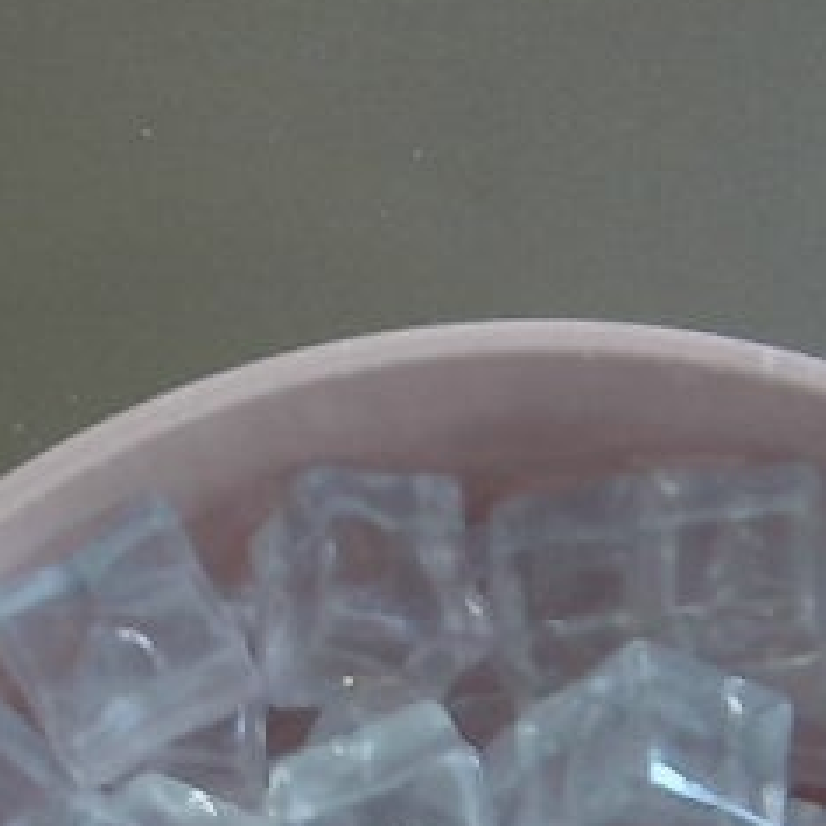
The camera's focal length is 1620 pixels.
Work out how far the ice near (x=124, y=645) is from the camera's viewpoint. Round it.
18 cm.
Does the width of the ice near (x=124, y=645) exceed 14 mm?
Yes.
